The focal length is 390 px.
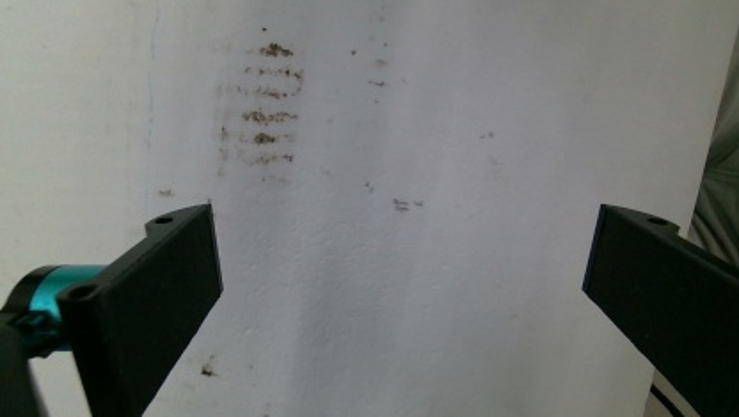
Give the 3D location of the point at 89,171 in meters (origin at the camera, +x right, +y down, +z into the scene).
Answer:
(-0.148, -0.020, 0.201)

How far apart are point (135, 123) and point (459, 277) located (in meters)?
0.19

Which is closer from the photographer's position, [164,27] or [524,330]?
[164,27]

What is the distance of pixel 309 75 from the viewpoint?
0.20 metres

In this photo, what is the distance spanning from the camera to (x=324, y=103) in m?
0.20

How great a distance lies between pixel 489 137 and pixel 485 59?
0.133ft

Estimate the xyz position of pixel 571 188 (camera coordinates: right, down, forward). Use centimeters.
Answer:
(11.0, -1.1, 21.0)

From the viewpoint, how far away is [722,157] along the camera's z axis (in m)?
0.34

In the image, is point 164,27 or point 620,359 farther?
point 620,359

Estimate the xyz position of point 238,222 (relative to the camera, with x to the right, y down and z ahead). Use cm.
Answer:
(-7.0, 0.8, 20.6)

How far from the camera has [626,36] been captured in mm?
203

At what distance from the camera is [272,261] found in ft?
0.69

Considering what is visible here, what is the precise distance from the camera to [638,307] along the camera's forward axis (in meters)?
0.09

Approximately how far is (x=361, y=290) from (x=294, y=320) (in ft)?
0.14

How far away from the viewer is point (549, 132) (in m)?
0.21

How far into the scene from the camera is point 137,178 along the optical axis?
0.663 ft

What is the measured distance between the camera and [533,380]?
0.22m

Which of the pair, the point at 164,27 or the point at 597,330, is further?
the point at 597,330

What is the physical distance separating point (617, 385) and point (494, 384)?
73 mm

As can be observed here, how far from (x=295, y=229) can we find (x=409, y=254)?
0.208 ft

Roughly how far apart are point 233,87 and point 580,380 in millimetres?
254
